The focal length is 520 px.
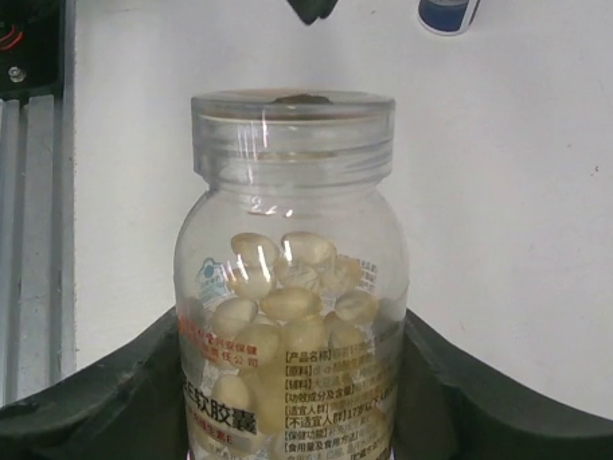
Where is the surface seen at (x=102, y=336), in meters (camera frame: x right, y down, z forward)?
(-0.141, 0.074, 0.357)

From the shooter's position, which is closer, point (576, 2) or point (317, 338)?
point (317, 338)

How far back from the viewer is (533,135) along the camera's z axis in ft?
1.409

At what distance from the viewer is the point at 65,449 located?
5.9 centimetres

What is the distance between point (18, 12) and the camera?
457 millimetres

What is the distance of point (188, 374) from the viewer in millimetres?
108

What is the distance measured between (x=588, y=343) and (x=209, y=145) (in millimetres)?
351

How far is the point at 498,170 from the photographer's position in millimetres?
415

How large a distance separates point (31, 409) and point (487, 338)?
0.333 m

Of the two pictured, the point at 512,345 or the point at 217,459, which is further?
the point at 512,345

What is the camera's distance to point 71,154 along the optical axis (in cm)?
42.3

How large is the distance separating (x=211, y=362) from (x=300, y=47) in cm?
41.4

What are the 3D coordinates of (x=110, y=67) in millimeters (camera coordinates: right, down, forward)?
(-172, -142, 459)

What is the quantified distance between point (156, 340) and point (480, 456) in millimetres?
68

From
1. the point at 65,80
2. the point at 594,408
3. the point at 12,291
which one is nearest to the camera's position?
the point at 594,408

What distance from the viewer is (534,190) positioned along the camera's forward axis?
0.408m

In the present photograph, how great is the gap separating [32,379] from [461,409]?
1.149 feet

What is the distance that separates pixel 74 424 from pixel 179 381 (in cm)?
5.0

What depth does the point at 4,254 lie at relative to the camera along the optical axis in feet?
1.271

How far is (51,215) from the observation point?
401mm

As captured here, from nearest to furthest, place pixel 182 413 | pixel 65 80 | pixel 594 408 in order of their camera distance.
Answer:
1. pixel 182 413
2. pixel 594 408
3. pixel 65 80

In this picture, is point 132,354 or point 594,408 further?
point 594,408

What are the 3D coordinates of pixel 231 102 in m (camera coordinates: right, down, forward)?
(-0.012, -0.021, 0.087)
